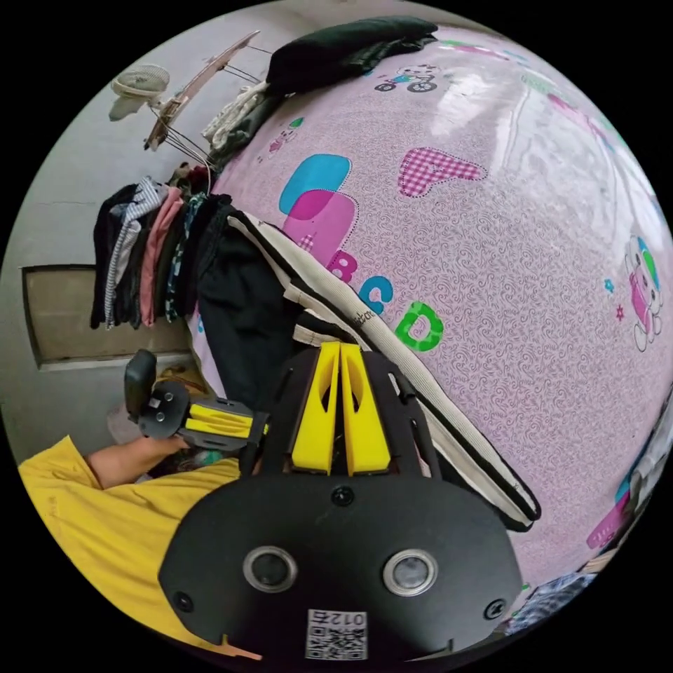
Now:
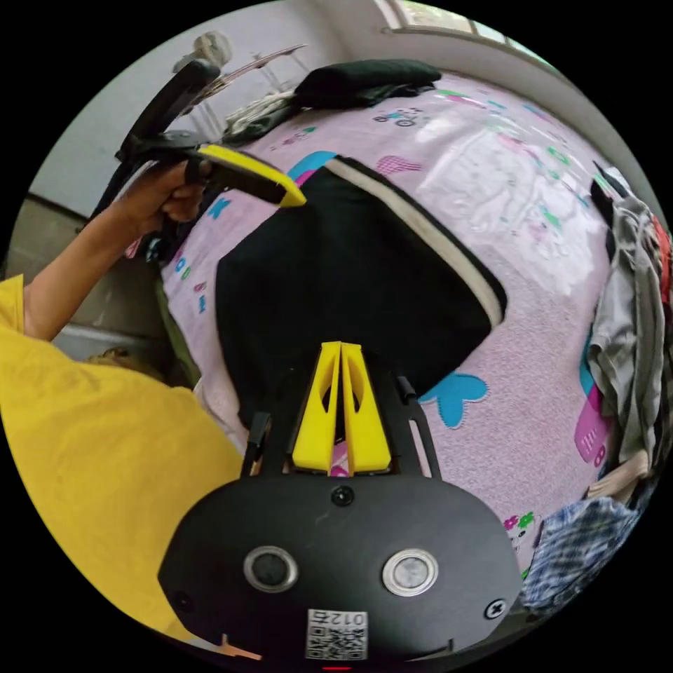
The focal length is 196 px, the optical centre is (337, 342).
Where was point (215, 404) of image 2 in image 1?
hidden
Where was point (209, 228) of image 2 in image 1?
hidden
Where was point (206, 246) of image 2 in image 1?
hidden
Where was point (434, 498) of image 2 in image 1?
on the gripper
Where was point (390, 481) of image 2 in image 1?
on the gripper
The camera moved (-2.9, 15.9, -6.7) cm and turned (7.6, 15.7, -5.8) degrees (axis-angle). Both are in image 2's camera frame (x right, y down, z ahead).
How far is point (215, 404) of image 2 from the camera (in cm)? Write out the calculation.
Match in image 1: hidden, so can't triangulate
Estimated depth: about 25.4 cm
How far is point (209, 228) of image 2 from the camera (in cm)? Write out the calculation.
Match in image 1: hidden, so can't triangulate
Estimated depth: about 37.3 cm
